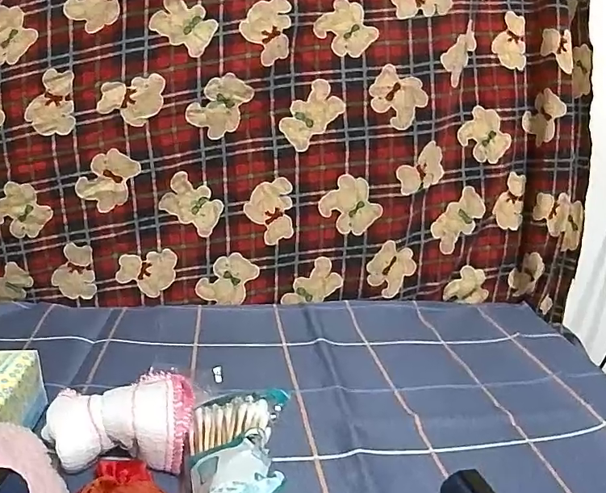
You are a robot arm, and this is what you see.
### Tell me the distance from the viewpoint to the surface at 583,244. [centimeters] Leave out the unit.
67.2

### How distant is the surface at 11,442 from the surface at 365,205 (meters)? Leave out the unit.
0.466

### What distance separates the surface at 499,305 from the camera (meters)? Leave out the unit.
0.636

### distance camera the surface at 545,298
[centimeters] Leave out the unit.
63.8

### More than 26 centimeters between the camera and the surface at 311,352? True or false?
true

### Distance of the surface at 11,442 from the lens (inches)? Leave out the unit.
8.5

